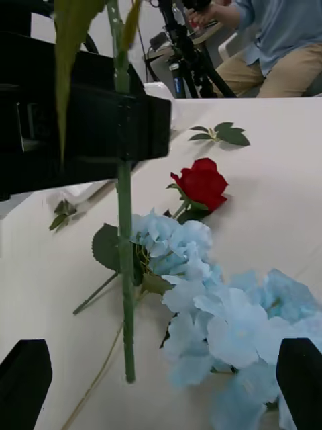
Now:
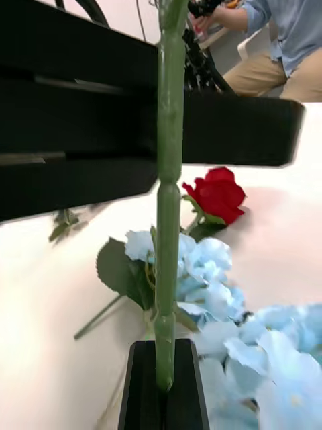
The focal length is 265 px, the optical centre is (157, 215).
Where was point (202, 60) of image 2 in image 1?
[195, 55]
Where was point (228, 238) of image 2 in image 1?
[211, 223]
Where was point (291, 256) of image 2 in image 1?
[265, 236]
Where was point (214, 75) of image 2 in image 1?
[208, 70]
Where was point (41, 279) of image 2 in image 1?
[42, 265]
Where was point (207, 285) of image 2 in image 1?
[187, 260]
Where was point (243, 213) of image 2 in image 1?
[226, 200]
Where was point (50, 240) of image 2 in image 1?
[51, 229]
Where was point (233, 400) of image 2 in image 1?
[197, 340]
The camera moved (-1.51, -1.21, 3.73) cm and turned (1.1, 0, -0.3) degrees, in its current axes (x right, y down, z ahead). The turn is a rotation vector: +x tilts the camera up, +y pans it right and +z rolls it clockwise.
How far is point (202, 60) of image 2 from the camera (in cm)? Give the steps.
Match in image 1: (195, 55)
Lens distortion: small
With the camera's turn undone = (195, 55) rotated by (-1.1, 0, 0.3) degrees = (195, 62)
Disparity in x = 195 - 202 = -7 px, too small to triangulate
Estimated depth: about 93.0 cm
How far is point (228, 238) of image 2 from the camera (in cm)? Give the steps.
Match in image 1: (211, 223)
Lens distortion: small
With the camera's turn undone = (211, 223) rotated by (-1.1, 0, 0.3) degrees = (211, 228)
Disparity in x = 211 - 228 = -17 px
Pixels from centre = 211 - 157 = 54 px
Depth = (focal length * move right - pixels from centre * move ahead) / disparity = (265 * (-1.51) - 54 * 3.73) / (-17) = (-400.15 - 201.42) / (-17) = -601.57 / (-17) = 35.4 cm
